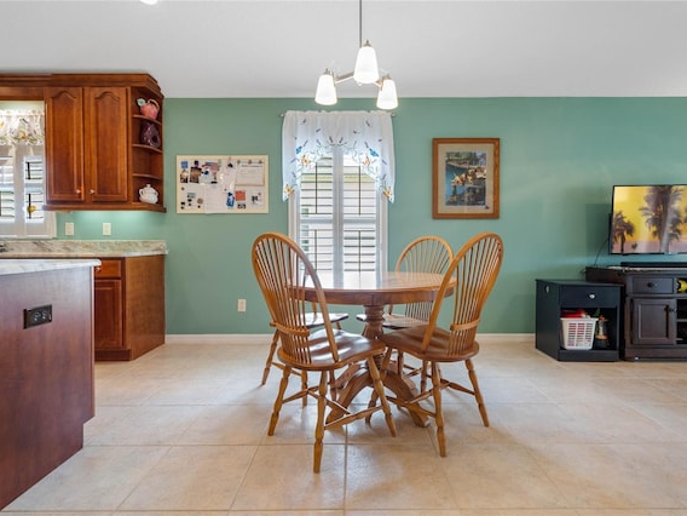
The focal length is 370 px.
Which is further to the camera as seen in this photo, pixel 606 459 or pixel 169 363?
pixel 169 363

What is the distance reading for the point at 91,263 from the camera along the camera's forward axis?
1.69 m

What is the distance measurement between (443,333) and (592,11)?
2.48 m

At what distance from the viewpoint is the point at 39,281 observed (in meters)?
1.44

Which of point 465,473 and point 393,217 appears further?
point 393,217

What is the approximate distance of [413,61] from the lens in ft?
9.56

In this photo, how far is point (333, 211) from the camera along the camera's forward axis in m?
3.45

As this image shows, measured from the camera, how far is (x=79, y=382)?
1.66 m

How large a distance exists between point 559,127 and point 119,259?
3.88 metres

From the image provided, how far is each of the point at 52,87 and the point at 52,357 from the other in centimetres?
269

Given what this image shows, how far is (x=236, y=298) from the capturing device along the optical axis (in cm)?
346

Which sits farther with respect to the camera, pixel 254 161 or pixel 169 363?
pixel 254 161

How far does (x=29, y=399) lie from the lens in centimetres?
140

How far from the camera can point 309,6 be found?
252 centimetres

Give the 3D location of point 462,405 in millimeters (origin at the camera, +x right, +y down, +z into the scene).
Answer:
(666, 820, 2067)

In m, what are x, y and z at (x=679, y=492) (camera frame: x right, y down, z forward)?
(1.24, 0.86, 1.34)

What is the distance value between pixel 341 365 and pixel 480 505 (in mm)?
687

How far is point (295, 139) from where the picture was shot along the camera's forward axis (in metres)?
3.33

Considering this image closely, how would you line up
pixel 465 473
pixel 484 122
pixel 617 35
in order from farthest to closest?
pixel 484 122, pixel 617 35, pixel 465 473

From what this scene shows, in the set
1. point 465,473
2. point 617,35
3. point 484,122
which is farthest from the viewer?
point 484,122

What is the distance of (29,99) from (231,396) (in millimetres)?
3011

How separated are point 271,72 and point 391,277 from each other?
82.9 inches

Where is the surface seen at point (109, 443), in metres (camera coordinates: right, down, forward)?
(-1.07, 0.85, 1.74)
